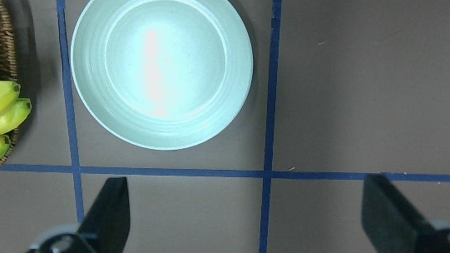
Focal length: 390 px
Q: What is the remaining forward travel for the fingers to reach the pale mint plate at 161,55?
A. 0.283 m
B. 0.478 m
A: A
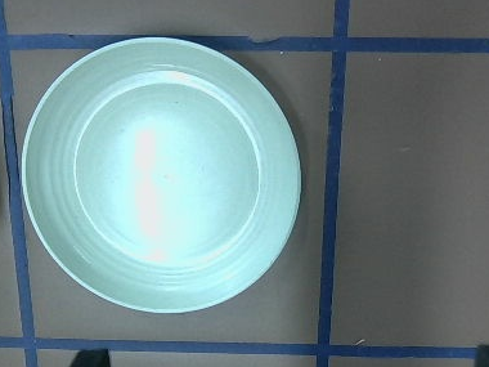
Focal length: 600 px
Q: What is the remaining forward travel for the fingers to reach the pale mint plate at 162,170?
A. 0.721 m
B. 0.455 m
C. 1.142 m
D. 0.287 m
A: D
